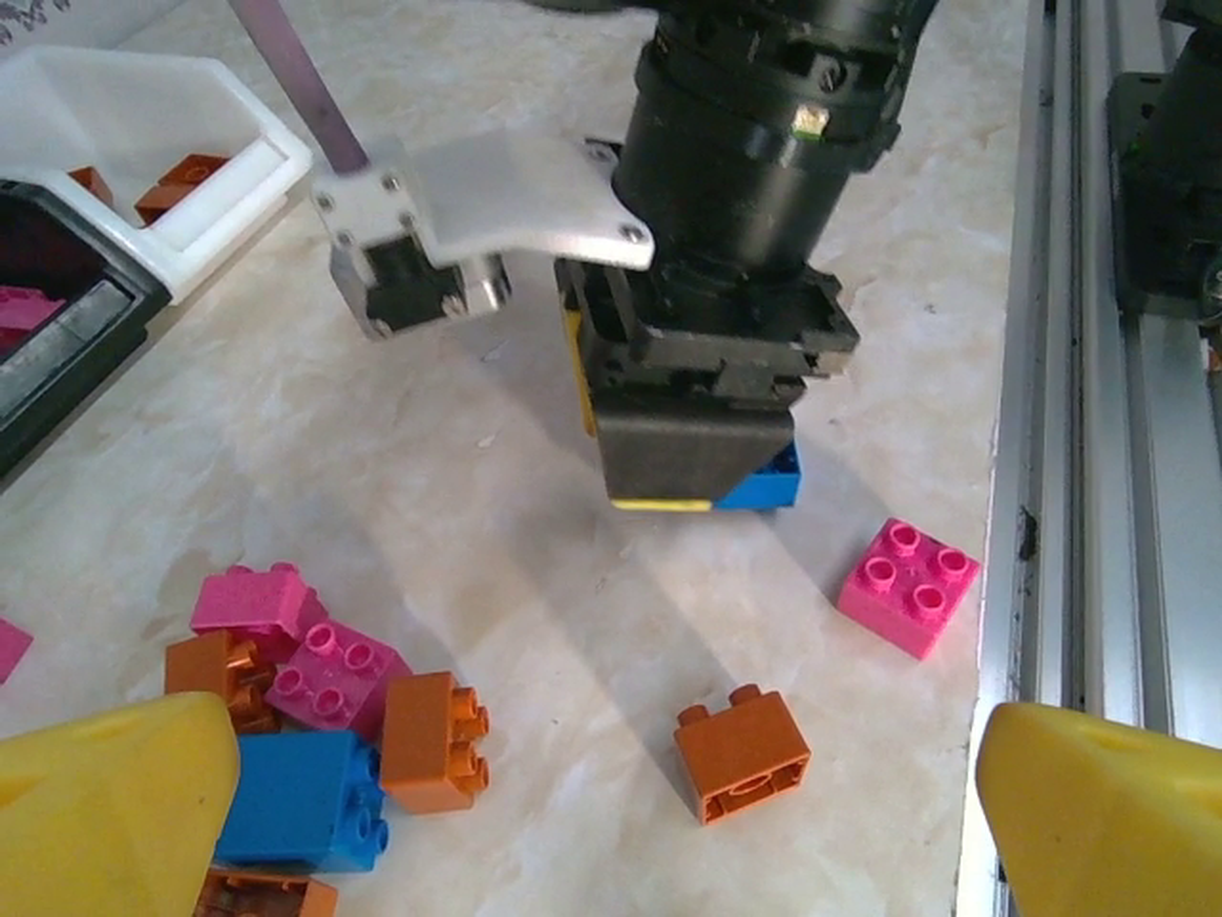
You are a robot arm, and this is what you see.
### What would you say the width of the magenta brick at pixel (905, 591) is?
3.1 cm or so.

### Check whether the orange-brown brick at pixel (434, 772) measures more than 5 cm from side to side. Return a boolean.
False

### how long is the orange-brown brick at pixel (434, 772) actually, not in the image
Probably 4.1 cm.

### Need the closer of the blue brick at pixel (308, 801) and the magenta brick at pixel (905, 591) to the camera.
Pretty sure it's the blue brick.

